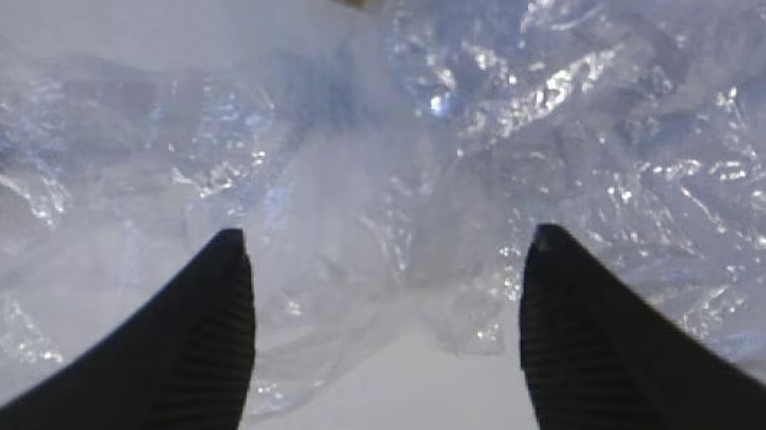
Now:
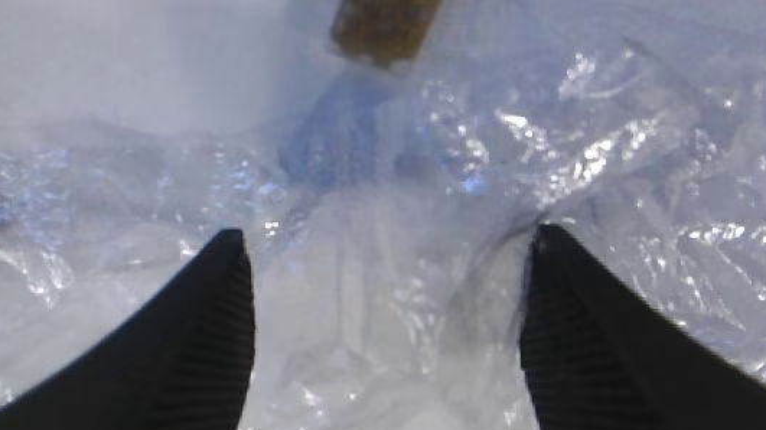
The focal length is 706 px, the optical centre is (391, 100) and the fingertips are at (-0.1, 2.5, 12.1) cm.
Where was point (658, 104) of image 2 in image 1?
[615, 38]
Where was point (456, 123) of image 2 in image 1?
[425, 53]
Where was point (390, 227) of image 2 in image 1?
[365, 149]
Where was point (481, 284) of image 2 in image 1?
[447, 202]
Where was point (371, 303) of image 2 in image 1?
[347, 218]
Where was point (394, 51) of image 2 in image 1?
out of view
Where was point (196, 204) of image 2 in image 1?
[187, 135]
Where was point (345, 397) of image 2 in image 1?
[327, 307]
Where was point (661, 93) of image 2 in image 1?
[617, 27]
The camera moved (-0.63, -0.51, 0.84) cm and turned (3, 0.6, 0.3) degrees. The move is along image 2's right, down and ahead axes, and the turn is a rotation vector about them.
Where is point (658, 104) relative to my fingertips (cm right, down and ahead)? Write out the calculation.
Same point in image 1: (615, 38)
Lens distortion: small
Without the rotation = (615, 38) rotated by (-3, -0.6, -0.3) degrees = (606, 74)
Shift in x = 606 − 658 = -52 px
Pixels from centre = 606 − 391 = 215 px
Depth = (focal length × move right − pixels from centre × move ahead) / shift = (706 × (-0.63) − 215 × 0.84) / (-52) = (-444.78 − 180.6) / (-52) = -625.38 / (-52) = 12.0 cm
Right of the camera = (x − centre x) × depth / focal length = (658 − 391) × 12.0 / 706 = 4.5 cm
Down from the camera = (y − centre y) × depth / focal length = (104 − 100) × 12.0 / 706 = 0.1 cm
Offset = (right, down, depth) − fingertips = (4.5, 0.1, 12.0) − (-0.1, 2.5, 12.1) = (4.6, -2.4, -0.1) cm
If I closed now, would that point be between the fingertips? no
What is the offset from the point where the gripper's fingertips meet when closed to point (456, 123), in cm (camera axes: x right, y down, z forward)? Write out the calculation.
Same point in image 1: (425, 53)
Lens distortion: small
Without the rotation = (425, 53) rotated by (-3, -0.6, -0.3) degrees = (417, 90)
Shift in x = 417 − 456 = -39 px
Pixels from centre = 417 − 391 = 26 px
Depth = (focal length × move right − pixels from centre × move ahead) / shift = (706 × (-0.63) − 26 × 0.84) / (-39) = (-444.78 − 21.84) / (-39) = -466.62 / (-39) = 12.0 cm
Right of the camera = (x − centre x) × depth / focal length = (456 − 391) × 12.0 / 706 = 1.1 cm
Down from the camera = (y − centre y) × depth / focal length = (123 − 100) × 12.0 / 706 = 0.4 cm
Offset = (right, down, depth) − fingertips = (1.1, 0.4, 12.0) − (-0.1, 2.5, 12.1) = (1.2, -2.1, -0.1) cm
If I closed now, would that point be between the fingertips? no
